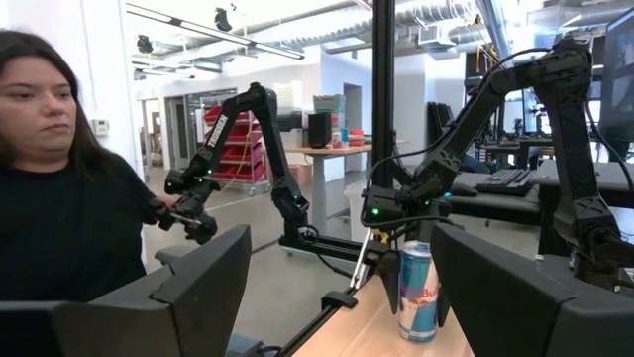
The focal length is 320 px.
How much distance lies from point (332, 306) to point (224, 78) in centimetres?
518.2

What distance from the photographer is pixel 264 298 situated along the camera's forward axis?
204.8 cm

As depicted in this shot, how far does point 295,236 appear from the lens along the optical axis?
81.6 cm

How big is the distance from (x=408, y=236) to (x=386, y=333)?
14.8 cm

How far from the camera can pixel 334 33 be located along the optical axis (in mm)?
4674

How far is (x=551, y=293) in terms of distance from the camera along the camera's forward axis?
61 mm

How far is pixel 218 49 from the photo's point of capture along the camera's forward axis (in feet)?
16.519

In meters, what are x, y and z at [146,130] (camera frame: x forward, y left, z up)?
(4.919, 2.599, 0.776)

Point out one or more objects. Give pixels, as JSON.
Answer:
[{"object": "person", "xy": [59, 178]}]

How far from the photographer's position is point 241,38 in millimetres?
4875

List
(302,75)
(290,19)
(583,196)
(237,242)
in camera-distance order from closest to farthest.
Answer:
1. (237,242)
2. (583,196)
3. (290,19)
4. (302,75)

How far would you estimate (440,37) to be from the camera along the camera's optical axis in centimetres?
478.5

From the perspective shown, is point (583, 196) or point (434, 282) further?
point (583, 196)

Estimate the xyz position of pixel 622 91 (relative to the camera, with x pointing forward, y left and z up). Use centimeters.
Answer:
(101.7, -98.8, 28.5)

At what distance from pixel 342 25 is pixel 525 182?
4.195 metres

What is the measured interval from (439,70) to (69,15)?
4.569 meters

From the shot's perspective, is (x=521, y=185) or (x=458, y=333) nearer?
(x=458, y=333)

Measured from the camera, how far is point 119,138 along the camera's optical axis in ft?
7.988
